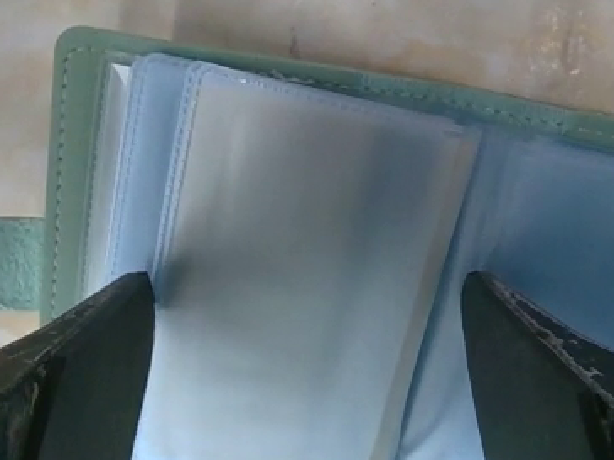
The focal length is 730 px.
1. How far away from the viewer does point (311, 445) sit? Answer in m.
0.160 m
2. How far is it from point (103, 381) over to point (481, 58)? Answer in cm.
9.1 cm
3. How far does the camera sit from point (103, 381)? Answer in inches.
4.5 in
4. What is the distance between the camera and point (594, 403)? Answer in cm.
8.3 cm
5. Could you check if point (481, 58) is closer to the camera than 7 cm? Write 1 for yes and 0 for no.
0
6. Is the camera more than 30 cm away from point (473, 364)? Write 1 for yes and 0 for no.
0
